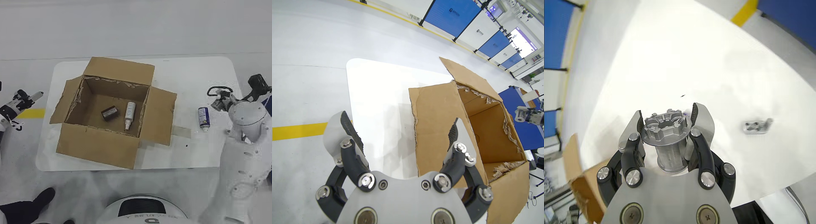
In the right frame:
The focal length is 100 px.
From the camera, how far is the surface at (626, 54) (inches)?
13.4 in.
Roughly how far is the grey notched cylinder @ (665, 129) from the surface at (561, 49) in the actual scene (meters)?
3.274 m.
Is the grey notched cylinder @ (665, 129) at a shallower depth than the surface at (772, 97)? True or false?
True.
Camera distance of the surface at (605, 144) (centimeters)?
49.1 cm.
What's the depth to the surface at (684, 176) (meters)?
0.061 m.
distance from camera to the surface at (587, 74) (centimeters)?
179.9 cm.
